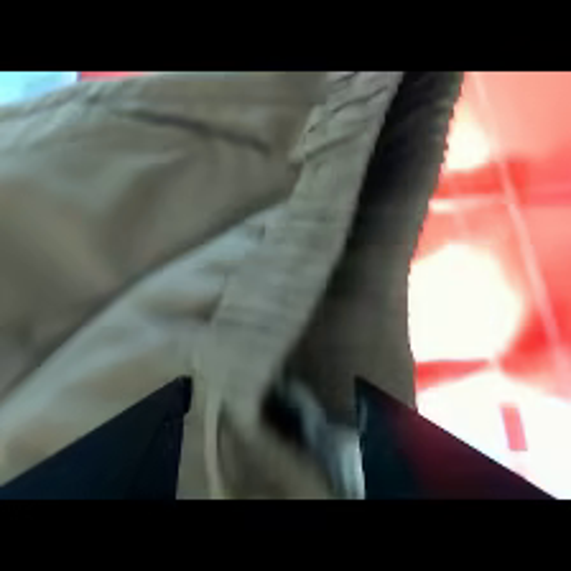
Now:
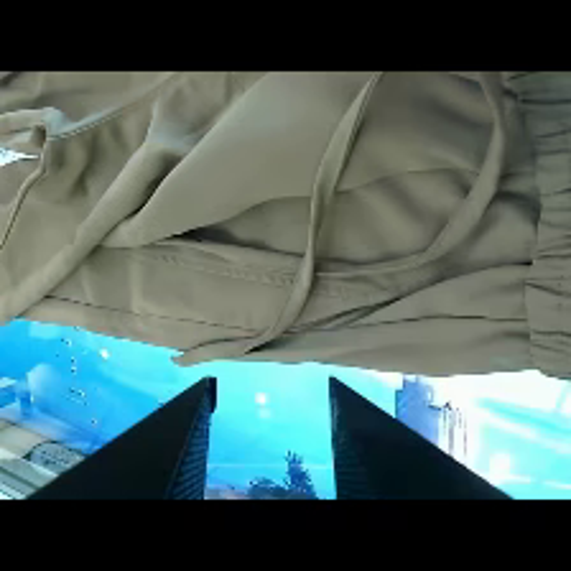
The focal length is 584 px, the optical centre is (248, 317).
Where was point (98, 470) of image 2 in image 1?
on the gripper
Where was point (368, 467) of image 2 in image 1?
on the gripper
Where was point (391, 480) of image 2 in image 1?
on the gripper
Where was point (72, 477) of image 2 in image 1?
on the gripper
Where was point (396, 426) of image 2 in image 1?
on the gripper
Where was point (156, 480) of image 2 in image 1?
on the gripper
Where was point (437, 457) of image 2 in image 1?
on the gripper
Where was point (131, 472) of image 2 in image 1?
on the gripper
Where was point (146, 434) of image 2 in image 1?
on the gripper
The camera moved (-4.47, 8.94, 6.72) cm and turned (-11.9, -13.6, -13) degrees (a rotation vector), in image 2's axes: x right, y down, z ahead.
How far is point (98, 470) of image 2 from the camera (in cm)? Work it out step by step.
Same point in image 1: it moves with the camera, so can't triangulate
Depth by eye ≈ 11.0 cm
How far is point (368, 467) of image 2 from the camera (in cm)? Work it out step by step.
Same point in image 1: it moves with the camera, so can't triangulate
Depth by eye ≈ 12.2 cm
